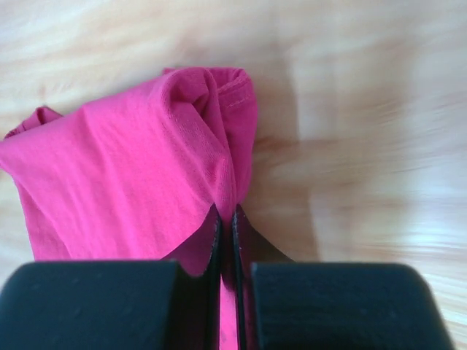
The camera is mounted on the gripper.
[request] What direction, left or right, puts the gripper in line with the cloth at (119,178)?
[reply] Left.
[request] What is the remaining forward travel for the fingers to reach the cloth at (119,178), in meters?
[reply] About 0.038 m.
